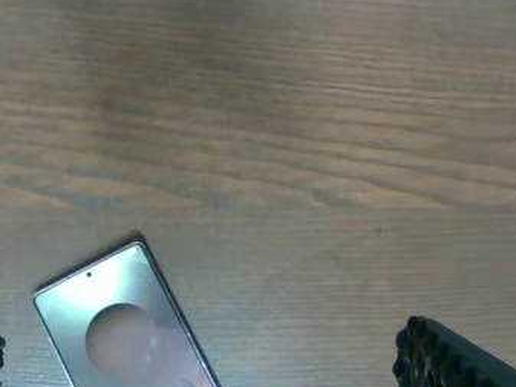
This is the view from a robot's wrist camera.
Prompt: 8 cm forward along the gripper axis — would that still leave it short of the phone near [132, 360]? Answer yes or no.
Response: yes

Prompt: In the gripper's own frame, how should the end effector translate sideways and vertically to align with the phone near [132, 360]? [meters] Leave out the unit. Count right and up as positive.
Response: [-0.042, -0.175]

